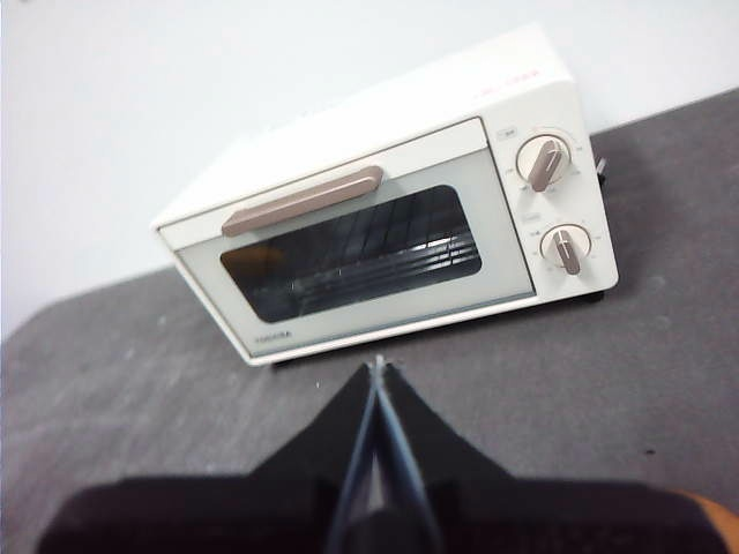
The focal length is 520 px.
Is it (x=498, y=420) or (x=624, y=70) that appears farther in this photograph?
(x=624, y=70)

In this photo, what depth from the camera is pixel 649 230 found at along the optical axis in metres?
0.508

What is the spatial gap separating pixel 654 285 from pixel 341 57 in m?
0.500

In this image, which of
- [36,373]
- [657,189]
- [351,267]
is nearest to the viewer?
[351,267]

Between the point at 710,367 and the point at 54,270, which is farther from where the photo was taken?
the point at 54,270

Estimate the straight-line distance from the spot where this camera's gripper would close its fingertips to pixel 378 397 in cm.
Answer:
2.4

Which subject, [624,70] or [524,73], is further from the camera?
[624,70]

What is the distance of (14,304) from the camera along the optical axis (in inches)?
42.01

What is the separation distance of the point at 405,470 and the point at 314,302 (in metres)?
0.399

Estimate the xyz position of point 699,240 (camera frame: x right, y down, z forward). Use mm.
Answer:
(287, -31, 469)

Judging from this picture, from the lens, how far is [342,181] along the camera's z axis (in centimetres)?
38.4

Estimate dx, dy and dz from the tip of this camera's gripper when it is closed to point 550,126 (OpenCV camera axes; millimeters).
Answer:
(117, -128, 223)

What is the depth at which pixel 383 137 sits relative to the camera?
0.391 metres

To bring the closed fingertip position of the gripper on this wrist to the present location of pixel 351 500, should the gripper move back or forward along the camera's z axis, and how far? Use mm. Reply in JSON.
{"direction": "back", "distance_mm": 45}

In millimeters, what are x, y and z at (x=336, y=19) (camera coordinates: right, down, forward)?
(-55, -338, 689)

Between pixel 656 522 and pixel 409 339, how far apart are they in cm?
46.0

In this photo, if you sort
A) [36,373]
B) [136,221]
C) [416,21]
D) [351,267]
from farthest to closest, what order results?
[136,221] > [36,373] > [416,21] > [351,267]

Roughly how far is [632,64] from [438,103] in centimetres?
41.1

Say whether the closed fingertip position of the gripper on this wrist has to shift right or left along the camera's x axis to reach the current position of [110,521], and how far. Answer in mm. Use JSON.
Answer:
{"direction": "left", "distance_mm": 27}

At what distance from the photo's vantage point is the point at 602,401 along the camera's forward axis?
0.372m

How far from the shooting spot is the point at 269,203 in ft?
1.354

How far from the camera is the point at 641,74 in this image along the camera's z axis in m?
0.679

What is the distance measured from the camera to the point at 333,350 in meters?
0.547

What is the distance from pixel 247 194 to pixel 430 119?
0.156m

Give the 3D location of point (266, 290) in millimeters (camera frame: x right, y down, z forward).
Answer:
(-103, 14, 478)

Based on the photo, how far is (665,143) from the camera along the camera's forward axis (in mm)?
630

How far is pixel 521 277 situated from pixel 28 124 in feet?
2.722
